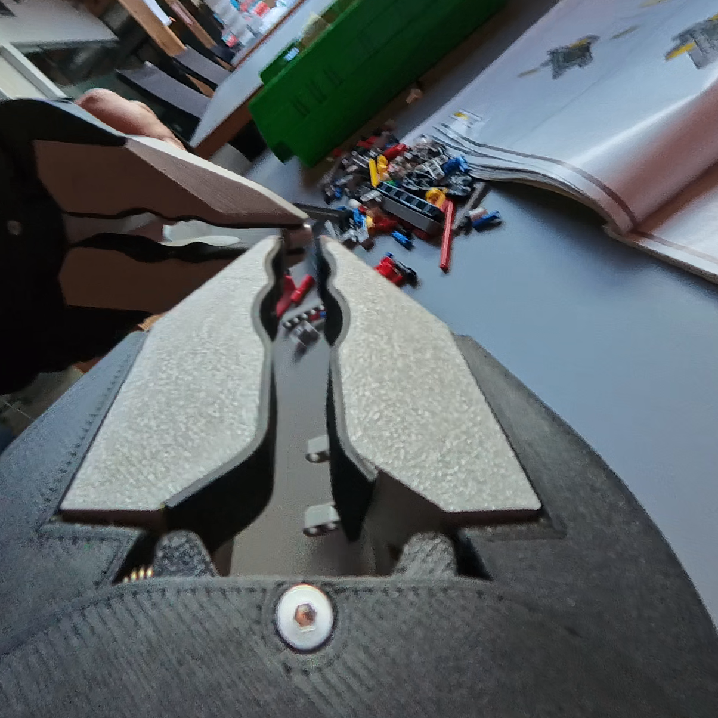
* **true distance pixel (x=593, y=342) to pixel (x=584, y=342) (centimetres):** 0.3
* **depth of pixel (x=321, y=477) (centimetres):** 24.2
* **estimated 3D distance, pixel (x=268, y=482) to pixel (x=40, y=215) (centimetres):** 15.3
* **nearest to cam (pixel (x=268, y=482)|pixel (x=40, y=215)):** pixel (x=268, y=482)
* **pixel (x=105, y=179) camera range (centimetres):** 14.8
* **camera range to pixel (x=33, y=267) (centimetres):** 17.0
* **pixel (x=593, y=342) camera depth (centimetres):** 19.5
